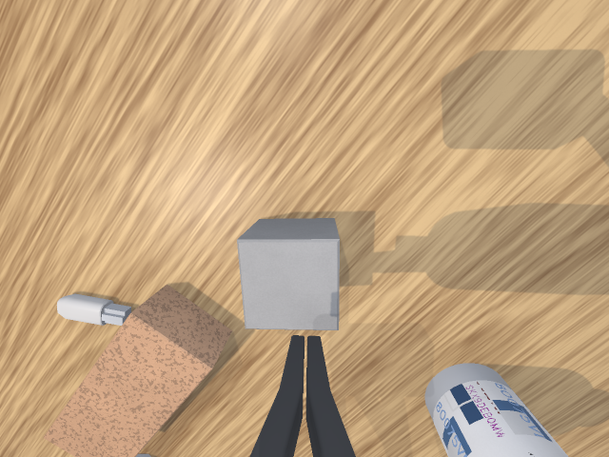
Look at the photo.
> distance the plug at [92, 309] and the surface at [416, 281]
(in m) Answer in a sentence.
A string stretched from the plug at [92, 309] to the surface at [416, 281] would measure 0.219 meters.
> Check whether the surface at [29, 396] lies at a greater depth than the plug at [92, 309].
Yes.
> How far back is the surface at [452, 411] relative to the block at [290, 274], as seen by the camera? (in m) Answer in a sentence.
Subtracting the depth of the block at [290, 274] from that of the surface at [452, 411] gives 0.039 meters.
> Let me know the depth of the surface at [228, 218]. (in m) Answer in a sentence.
Looking through the camera, the surface at [228, 218] is about 0.167 meters away.
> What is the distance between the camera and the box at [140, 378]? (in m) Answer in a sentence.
The camera sees the box at [140, 378] at a depth of 0.157 meters.
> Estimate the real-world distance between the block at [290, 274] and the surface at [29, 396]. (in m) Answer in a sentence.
A straight line from the block at [290, 274] to the surface at [29, 396] would be 0.269 meters long.
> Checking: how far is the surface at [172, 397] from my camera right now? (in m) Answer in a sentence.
The surface at [172, 397] sits 0.159 meters from the camera.
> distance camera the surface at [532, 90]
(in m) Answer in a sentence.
The picture puts the surface at [532, 90] at a depth of 0.139 meters.
